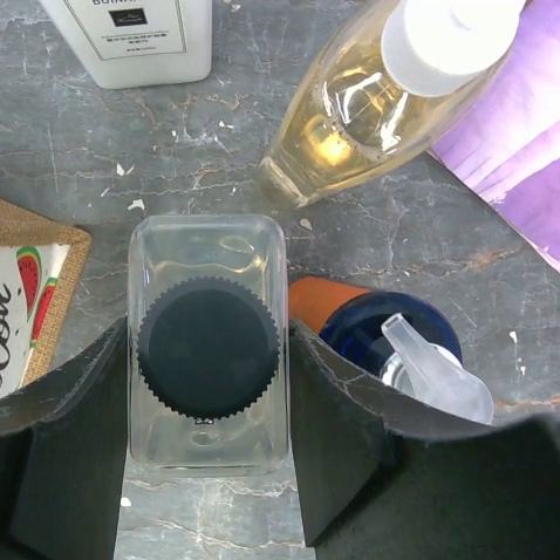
Does the dark cap at (209, 334) measure wider than 60 mm across? Answer in JSON.
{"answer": false}
How far does the camera sit from the dark cap at (209, 334) (mm)? Answer in JSON.
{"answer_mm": 120}
Looking at this photo, what's the depth of the white bottle at (130, 43) (mm)? Answer in JSON.
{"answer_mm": 230}
